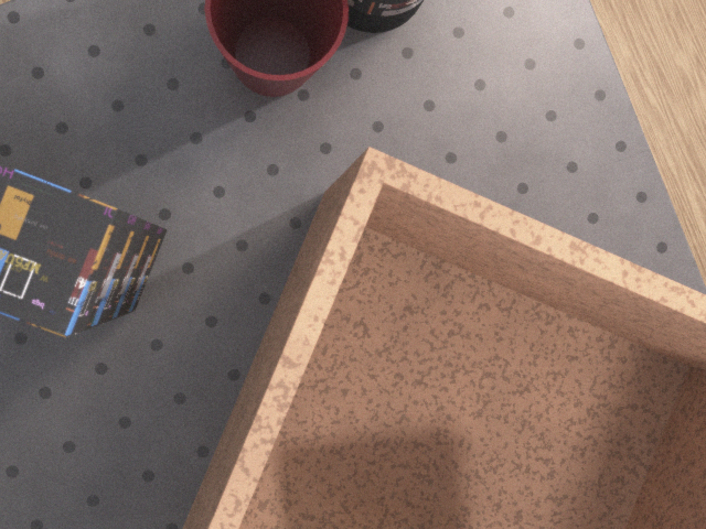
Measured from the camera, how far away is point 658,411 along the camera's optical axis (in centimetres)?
60.1

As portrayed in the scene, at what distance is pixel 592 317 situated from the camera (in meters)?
0.549

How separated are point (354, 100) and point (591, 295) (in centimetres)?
22.4

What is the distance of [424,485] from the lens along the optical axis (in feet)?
1.904

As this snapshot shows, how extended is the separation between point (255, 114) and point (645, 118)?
118.5 cm

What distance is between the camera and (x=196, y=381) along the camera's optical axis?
0.565m

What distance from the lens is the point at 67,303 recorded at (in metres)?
0.351

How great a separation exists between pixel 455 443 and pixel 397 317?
0.315 ft

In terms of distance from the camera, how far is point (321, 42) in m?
0.529

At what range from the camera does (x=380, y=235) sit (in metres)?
0.577

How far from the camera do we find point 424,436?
58.0cm

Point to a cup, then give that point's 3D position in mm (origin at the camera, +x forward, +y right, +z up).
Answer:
[276,39], at (568, -52, 152)

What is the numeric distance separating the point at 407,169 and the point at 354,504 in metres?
0.298

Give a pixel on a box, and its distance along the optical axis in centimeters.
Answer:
(7, 236), 34.9 centimeters

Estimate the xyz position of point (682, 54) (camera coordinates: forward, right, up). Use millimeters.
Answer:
(1580, 616, 393)

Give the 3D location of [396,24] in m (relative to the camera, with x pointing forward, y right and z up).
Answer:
(0.571, 0.030, 0.163)
